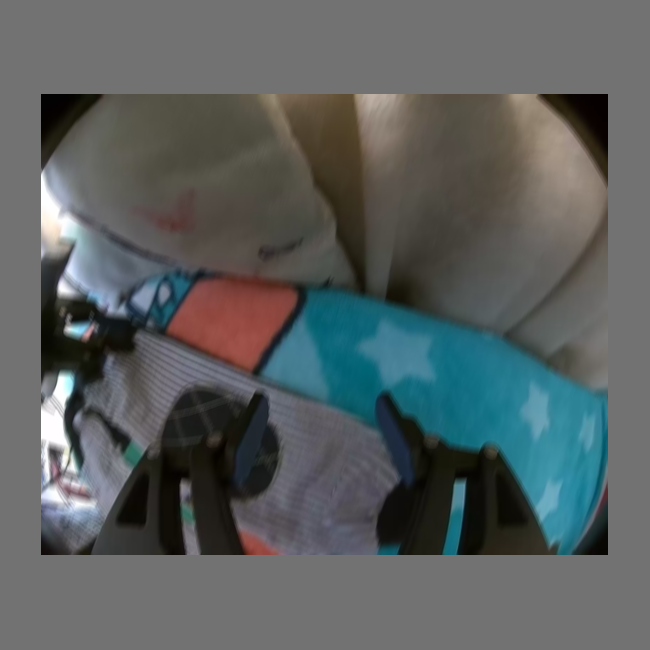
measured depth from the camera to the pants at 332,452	12.5 centimeters
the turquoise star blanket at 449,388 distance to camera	13.0 centimeters
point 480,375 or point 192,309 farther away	point 192,309
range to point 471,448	11.0 centimeters
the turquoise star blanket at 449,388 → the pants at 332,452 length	9.0 centimeters
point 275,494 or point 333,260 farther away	point 333,260
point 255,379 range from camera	15.2 centimeters
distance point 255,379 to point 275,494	8.5 centimeters
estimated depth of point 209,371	15.9 centimeters
